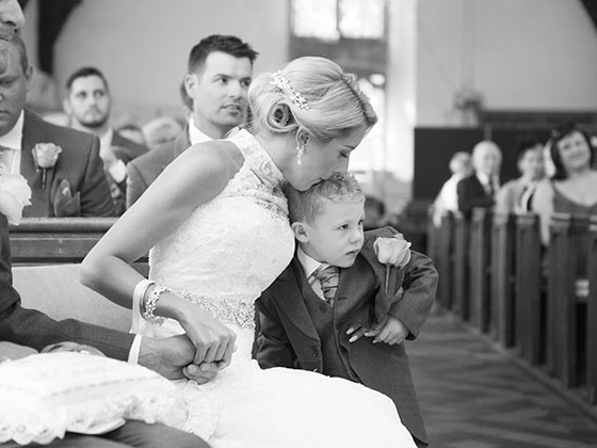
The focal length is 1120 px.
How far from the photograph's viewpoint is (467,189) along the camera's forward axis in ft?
38.4

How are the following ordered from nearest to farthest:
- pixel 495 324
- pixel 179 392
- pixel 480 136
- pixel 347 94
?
pixel 179 392
pixel 347 94
pixel 495 324
pixel 480 136

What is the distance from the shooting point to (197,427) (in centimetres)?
237

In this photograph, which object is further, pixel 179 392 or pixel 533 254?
pixel 533 254

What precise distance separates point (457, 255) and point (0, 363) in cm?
910

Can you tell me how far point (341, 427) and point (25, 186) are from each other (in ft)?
2.83

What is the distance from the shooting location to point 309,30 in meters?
19.0

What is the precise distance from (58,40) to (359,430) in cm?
1693

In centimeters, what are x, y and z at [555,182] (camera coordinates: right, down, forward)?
(178, -28, 775)

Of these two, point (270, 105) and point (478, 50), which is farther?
point (478, 50)

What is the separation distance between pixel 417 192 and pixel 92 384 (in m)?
15.9

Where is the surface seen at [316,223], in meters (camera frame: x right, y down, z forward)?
(0.05, 0.00, 3.01)

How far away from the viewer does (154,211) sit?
2559 millimetres

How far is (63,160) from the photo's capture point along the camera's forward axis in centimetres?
441

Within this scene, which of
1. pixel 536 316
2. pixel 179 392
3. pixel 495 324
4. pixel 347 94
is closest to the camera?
pixel 179 392

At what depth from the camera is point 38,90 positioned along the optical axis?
15266 millimetres

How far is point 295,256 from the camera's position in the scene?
10.2 feet

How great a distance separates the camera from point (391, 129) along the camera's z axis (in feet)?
63.4

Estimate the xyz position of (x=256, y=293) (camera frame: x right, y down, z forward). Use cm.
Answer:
(-10, 17, 280)

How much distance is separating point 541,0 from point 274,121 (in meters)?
16.8

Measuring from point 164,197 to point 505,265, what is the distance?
20.4ft

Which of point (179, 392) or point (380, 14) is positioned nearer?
point (179, 392)

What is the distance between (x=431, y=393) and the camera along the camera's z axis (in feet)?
22.2
